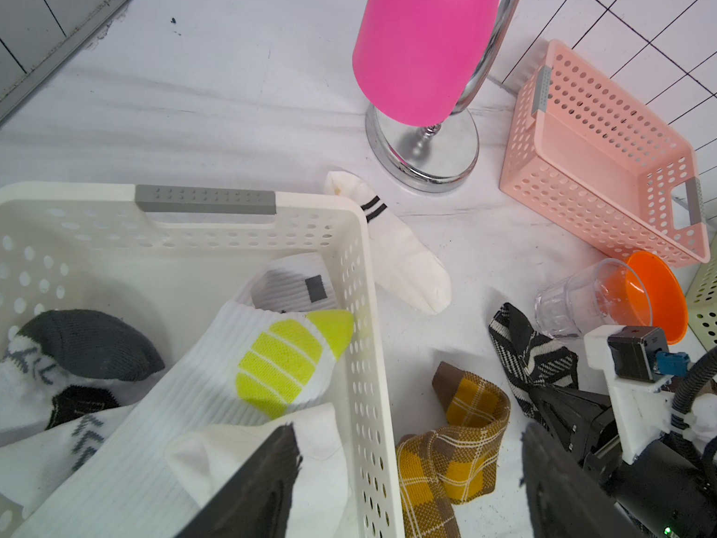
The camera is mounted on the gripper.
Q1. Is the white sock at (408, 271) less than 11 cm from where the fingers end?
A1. no

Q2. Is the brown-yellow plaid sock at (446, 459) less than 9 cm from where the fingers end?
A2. no

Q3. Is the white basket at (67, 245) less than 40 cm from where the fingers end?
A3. yes

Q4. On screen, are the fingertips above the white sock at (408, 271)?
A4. no

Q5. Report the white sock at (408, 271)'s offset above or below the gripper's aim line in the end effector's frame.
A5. down by 6.5 cm

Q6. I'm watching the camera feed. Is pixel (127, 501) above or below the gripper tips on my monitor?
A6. below

